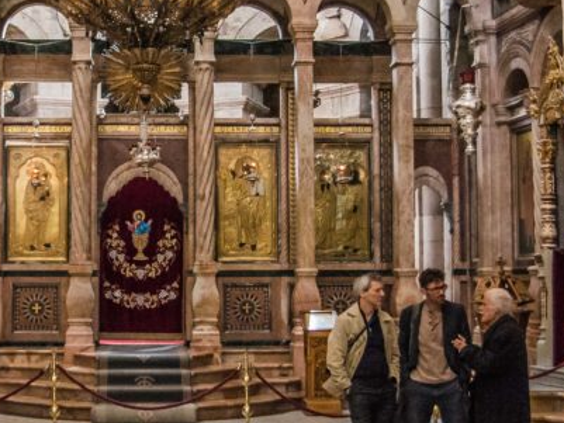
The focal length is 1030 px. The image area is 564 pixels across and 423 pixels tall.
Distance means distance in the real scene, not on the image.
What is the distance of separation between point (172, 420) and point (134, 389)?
792mm

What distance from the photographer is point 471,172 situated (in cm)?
1489

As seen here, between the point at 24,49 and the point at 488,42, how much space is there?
650 cm

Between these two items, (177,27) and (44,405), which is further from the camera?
(44,405)

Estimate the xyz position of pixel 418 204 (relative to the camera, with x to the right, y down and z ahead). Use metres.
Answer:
(2.43, -0.12, 18.98)

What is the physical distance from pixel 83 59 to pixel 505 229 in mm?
5984

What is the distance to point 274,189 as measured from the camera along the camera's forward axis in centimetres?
1484

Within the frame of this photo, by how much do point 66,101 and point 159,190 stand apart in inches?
210

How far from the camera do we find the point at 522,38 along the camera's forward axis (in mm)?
13231

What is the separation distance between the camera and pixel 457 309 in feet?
21.3

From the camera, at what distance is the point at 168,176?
14.8 metres

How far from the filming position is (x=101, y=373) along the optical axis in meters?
11.9

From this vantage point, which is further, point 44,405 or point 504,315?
point 44,405

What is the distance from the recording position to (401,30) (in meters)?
14.0

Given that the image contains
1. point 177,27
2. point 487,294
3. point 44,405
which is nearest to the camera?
point 487,294

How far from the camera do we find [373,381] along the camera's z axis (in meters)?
6.36

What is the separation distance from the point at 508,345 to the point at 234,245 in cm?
879

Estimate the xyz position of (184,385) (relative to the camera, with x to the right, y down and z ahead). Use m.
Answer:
(-1.13, 2.03, 11.94)

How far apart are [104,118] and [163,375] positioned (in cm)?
441

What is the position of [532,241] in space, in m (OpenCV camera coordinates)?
(3.15, 0.38, 13.50)

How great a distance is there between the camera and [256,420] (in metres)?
11.7

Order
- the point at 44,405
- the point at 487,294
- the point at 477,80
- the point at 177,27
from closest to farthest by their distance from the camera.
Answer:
the point at 487,294
the point at 177,27
the point at 44,405
the point at 477,80
